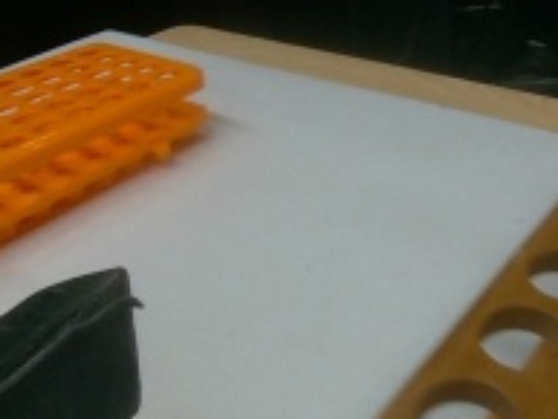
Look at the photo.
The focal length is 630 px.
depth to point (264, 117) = 48.0 cm
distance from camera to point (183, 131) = 44.0 cm
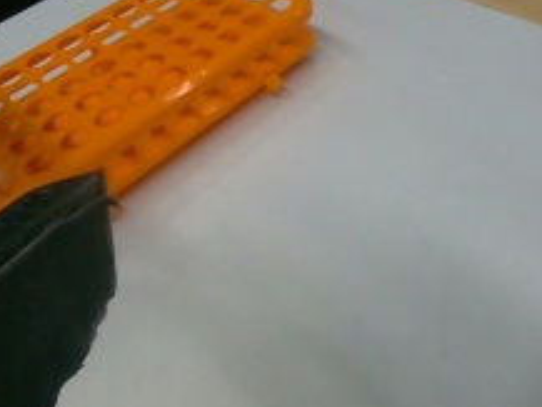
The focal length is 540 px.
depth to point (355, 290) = 27.2 cm
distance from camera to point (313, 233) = 29.8 cm
